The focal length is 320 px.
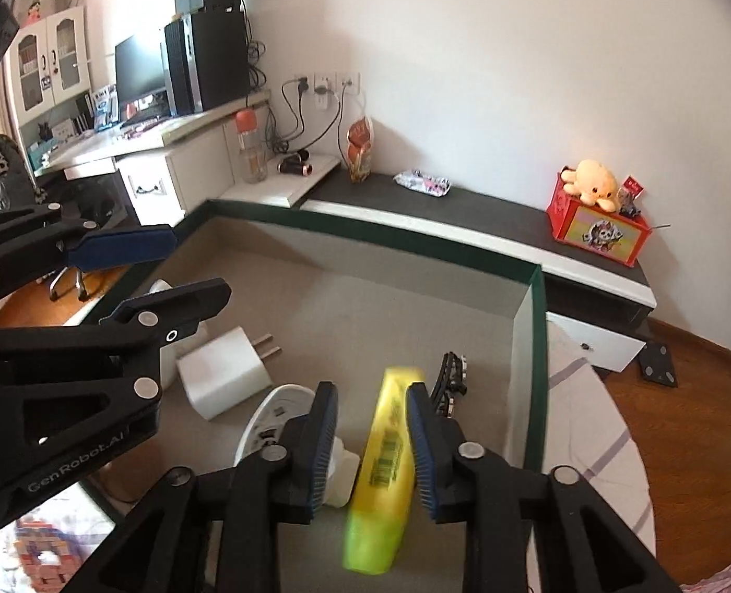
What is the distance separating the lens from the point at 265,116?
1.092m

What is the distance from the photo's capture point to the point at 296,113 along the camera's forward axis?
108.2 centimetres

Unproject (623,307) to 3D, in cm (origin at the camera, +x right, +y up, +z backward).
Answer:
(84.5, -2.5, -80.6)

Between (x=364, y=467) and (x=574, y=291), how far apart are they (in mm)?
982

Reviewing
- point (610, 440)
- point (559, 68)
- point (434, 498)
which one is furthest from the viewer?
point (559, 68)

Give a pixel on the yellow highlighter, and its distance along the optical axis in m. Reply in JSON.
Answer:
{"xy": [384, 467], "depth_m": 0.133}

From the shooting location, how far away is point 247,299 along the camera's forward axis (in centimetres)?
24.6

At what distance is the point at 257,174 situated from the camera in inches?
40.36

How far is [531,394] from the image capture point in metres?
0.145

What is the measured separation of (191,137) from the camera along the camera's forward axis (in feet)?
2.612

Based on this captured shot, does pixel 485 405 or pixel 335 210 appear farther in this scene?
pixel 335 210

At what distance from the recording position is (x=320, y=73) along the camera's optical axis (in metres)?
0.961

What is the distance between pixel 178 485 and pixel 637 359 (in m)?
1.579

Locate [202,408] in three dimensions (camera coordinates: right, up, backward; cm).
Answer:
(-9.4, -6.3, -16.1)

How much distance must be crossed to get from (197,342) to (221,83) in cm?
107.3

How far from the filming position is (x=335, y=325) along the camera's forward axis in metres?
0.229

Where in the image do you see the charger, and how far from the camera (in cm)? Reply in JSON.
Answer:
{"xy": [224, 366], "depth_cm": 17.4}

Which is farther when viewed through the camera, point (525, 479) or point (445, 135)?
point (445, 135)

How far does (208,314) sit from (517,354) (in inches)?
7.24
